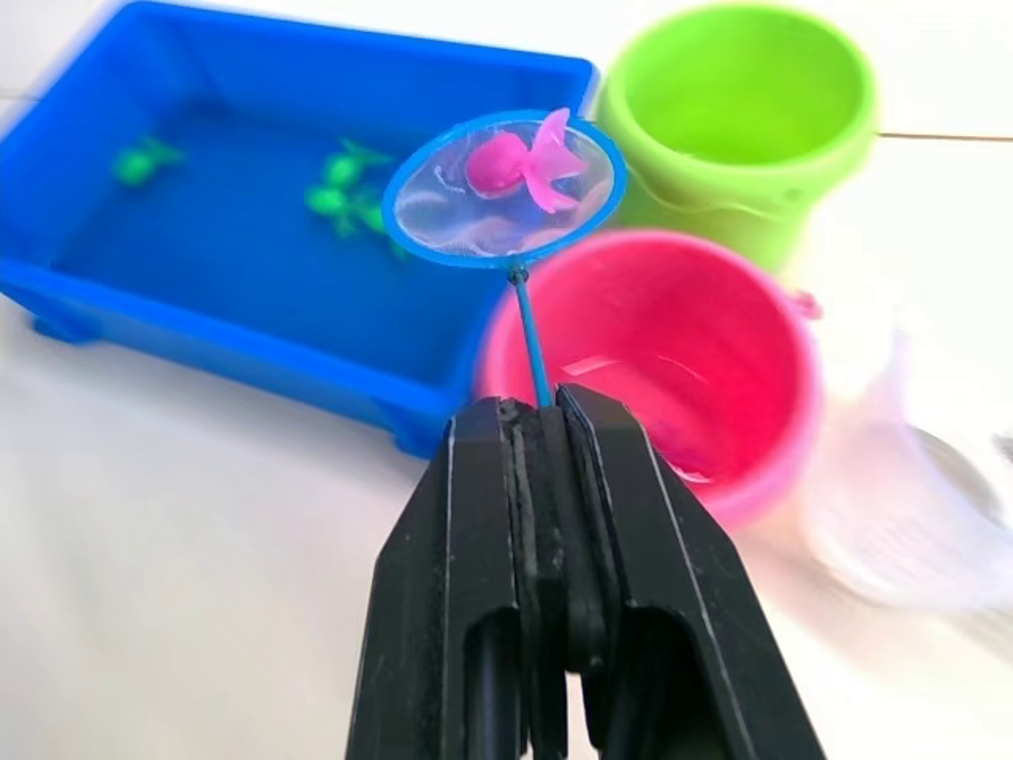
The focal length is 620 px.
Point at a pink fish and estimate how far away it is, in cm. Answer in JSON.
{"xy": [500, 162], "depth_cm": 19.3}
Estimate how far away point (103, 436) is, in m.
0.318
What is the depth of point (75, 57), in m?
0.337
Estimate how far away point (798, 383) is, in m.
0.204
